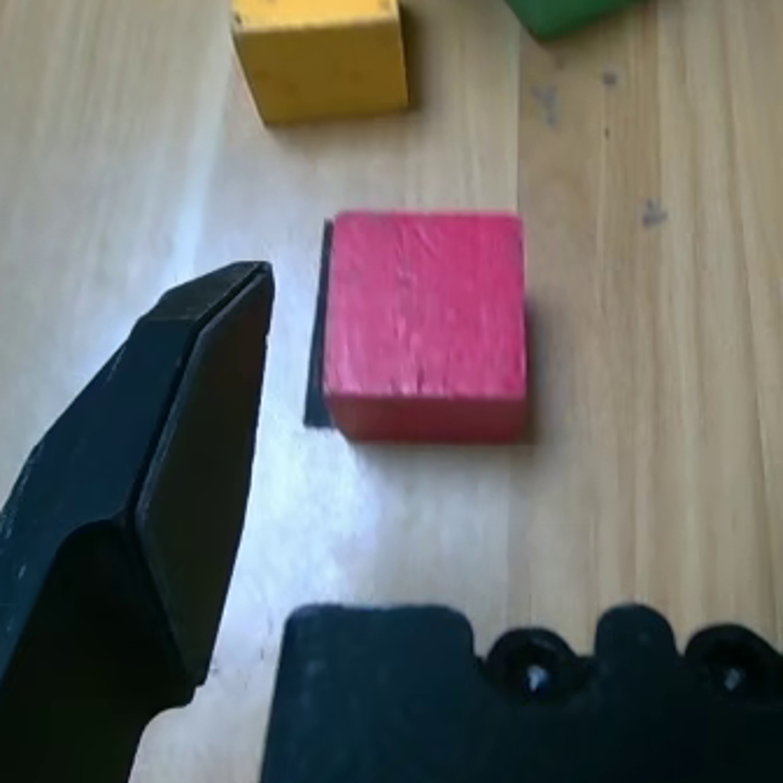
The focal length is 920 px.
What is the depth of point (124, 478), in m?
0.080
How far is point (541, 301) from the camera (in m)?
0.223
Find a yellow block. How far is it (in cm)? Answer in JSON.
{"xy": [315, 12], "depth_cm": 21.3}
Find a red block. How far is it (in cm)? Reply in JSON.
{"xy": [425, 329], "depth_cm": 17.9}
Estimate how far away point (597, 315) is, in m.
0.221
